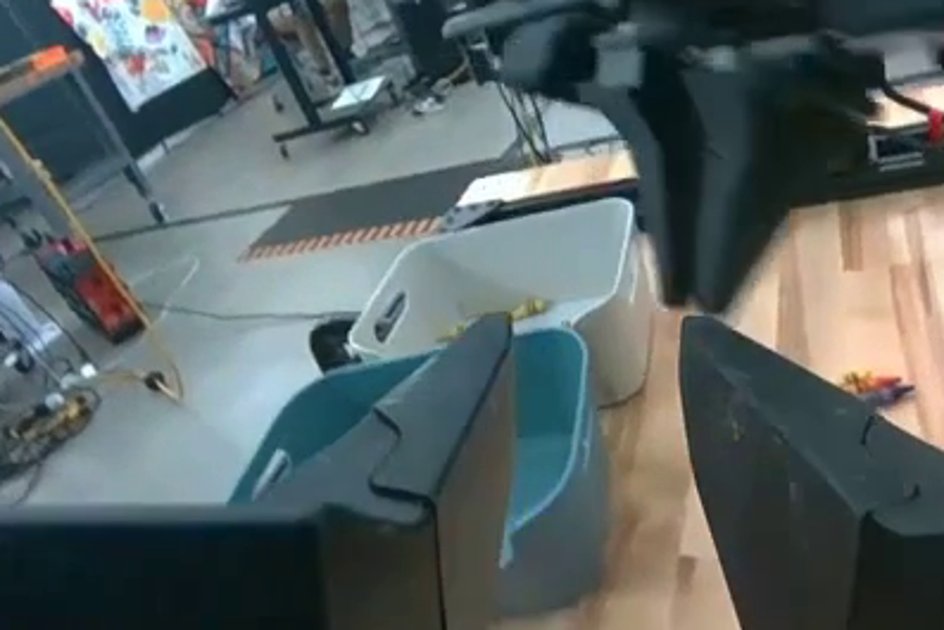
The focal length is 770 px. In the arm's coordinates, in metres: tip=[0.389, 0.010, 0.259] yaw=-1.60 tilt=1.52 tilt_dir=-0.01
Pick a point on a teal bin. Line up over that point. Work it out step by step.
Teal bin: at (557, 505)
Where the gripper would land: below the picture
Gap right in the picture ~ -0.061 m
Gap up in the picture ~ 0.173 m
Picture right, in the arm's axes = (cos(yaw), sin(yaw)) = (cos(-1.60), sin(-1.60)) = (-0.029, -1.000)
Picture up, in the arm's axes = (-sin(yaw), cos(yaw)) = (1.000, -0.029)
Move = gap right * picture right + gap up * picture up = -0.061 * (-0.029, -1.000) + 0.173 * (1.000, -0.029) = (0.175, 0.056) m
New position = tip + move = (0.389, 0.010) + (0.175, 0.056) = (0.564, 0.066) m
Length of the move = sqrt(0.175**2 + 0.056**2) = 0.184 m
Lined up to begin with (within 0.02 m)? 0.184 >= 0.02, so no
